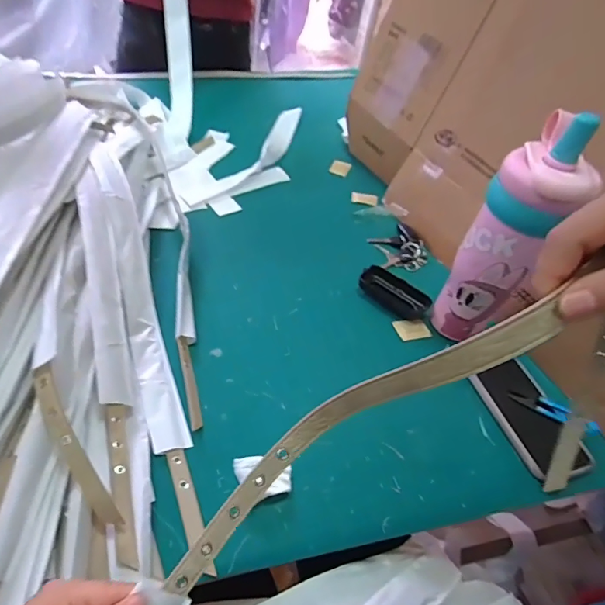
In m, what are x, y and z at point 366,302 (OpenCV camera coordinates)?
(0.095, 0.003, 0.717)

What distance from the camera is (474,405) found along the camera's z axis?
60.7 cm

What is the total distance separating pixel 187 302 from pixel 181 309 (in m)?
0.019

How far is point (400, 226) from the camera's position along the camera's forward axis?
0.890 m

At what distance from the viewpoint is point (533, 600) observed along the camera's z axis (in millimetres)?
1151

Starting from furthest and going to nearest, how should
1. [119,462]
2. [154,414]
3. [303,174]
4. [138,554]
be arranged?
[303,174] > [154,414] > [119,462] > [138,554]

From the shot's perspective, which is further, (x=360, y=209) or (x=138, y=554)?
(x=360, y=209)

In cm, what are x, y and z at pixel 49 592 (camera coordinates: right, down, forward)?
(-17.1, 19.6, 26.6)

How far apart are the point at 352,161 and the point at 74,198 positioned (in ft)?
2.028

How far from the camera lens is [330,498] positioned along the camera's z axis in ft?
1.598

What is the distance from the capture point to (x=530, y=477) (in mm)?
552

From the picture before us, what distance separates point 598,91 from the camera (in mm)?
657

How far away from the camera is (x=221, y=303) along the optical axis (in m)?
0.663

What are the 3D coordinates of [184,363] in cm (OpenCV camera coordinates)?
(-15.6, 8.1, 56.7)

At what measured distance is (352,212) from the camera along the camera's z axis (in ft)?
2.998

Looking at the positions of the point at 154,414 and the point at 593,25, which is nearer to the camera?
the point at 154,414

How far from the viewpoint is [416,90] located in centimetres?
87.0

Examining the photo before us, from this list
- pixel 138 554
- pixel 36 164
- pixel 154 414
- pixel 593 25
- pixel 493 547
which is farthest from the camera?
pixel 493 547

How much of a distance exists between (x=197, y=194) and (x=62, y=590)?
2.332 ft

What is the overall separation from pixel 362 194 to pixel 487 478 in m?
0.595

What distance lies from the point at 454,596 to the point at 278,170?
0.801m

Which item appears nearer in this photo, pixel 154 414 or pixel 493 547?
pixel 154 414

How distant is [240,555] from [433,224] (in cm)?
64.5
